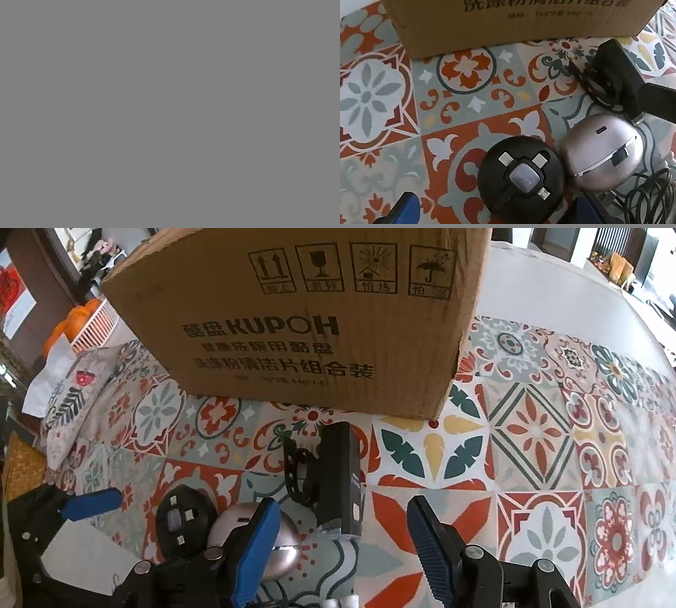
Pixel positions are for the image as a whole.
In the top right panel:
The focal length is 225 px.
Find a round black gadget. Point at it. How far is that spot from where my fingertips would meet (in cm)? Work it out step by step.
Where the fingertips would meet: at (497, 192), depth ≈ 13.1 cm
Round black gadget: at (520, 182), depth ≈ 12.2 cm
Ahead = object depth - fingertip depth = 12.2 - 13.1 = -0.9 cm
Right of the fingertips ≈ 1.3 cm
Down from the fingertips ≈ -0.8 cm
Straight-line distance = √(ahead² + right² + down²) = √((-0.9)² + 1.3² + (-0.8)²) = 1.8 cm
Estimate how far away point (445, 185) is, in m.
0.15
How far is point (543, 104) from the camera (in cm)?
16.5
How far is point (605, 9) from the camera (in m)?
0.15
